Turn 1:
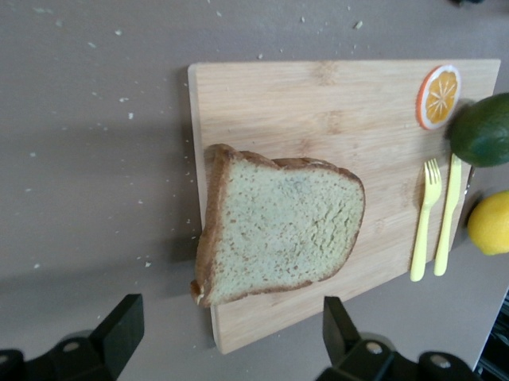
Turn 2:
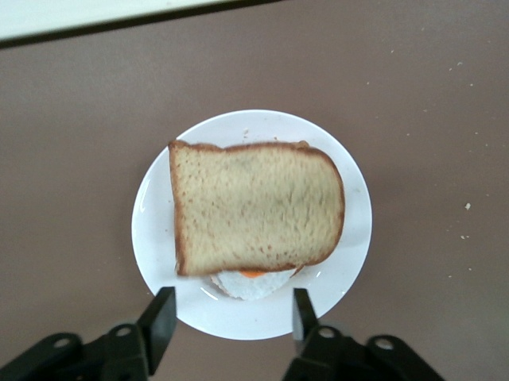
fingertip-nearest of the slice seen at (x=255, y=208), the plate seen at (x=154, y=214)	the slice
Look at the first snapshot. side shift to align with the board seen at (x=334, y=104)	right: 0.071 m
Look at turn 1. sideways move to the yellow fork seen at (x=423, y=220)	right: 0.198 m
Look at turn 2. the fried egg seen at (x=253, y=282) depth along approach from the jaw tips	0.129 m
